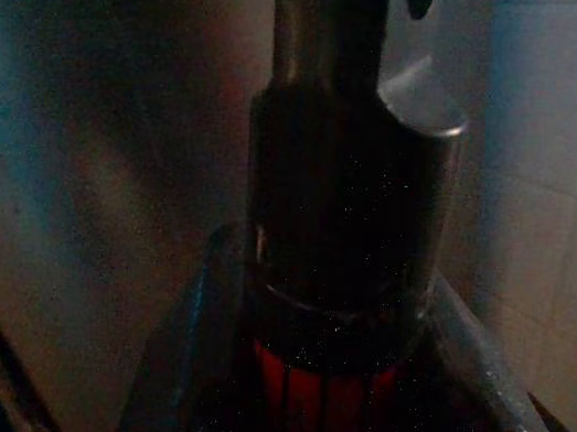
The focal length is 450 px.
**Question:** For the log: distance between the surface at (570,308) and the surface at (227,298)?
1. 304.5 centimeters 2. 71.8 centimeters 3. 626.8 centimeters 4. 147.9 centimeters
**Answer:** 2

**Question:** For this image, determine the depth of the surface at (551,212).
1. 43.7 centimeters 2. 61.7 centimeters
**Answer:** 2

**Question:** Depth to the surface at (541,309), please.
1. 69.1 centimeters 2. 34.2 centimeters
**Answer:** 1

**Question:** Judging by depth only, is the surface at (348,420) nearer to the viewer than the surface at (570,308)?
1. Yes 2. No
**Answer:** 1

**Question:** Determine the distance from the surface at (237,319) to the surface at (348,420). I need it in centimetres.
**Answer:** 2.1 centimeters

